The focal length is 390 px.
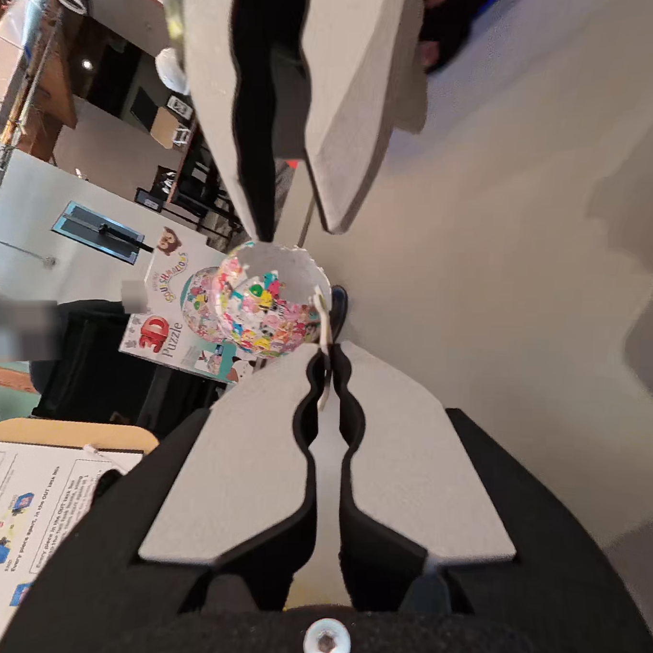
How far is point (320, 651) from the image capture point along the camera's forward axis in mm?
46

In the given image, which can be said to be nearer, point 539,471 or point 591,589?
point 591,589

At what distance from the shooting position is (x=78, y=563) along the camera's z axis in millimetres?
58

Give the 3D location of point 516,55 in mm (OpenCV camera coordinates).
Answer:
(153, -210, 338)

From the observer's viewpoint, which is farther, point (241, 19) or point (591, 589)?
point (241, 19)

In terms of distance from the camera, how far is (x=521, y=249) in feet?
0.834

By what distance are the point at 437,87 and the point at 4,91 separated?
587.4 cm

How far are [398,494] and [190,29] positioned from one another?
0.143 m

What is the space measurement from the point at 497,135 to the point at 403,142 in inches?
6.11

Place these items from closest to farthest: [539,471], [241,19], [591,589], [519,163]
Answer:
[591,589], [241,19], [539,471], [519,163]

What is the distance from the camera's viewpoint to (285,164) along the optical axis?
4244 millimetres

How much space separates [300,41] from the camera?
4.13 inches

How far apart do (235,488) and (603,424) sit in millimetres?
177

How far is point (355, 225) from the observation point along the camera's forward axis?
0.492 m

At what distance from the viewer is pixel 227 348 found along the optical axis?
616 millimetres

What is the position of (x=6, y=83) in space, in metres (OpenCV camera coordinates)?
(-3.395, -2.511, 4.585)

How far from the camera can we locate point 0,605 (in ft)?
1.228
